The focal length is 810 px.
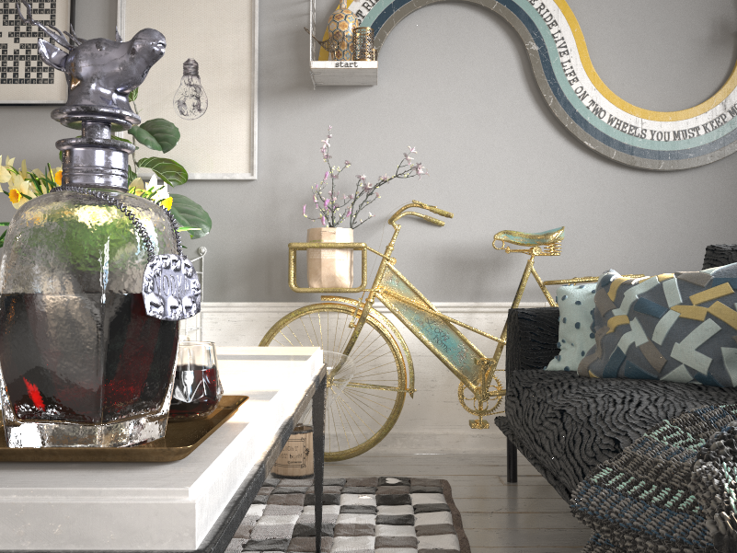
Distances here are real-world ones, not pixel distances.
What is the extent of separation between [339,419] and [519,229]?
1.05m

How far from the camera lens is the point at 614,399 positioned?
6.11 feet

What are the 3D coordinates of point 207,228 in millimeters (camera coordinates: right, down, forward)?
(-602, -180, 3043)

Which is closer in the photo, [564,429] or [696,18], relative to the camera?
[564,429]

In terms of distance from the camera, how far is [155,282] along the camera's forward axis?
72cm

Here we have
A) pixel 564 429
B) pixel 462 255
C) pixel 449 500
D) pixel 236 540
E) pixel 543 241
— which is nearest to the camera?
pixel 564 429

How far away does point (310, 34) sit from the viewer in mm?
3073

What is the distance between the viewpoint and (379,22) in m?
3.28

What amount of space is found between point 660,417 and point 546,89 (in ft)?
6.41

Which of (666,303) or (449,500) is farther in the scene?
(449,500)

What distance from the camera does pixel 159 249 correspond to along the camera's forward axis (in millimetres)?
731

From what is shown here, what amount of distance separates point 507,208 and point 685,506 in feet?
7.54

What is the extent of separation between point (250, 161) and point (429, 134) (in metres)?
0.74

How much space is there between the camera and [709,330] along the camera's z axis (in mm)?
2010

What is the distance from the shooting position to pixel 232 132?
329 centimetres

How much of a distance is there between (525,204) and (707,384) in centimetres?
142

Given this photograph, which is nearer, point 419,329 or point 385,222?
point 419,329

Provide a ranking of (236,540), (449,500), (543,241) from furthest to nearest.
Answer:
(543,241) → (449,500) → (236,540)

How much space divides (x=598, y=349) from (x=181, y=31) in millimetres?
2116

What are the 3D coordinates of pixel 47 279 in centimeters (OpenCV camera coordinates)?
(-27, 0, 68)

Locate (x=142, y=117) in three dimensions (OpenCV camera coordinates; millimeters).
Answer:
(-923, -649, 3292)

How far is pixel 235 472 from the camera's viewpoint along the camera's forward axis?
75cm

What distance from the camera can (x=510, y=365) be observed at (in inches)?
107
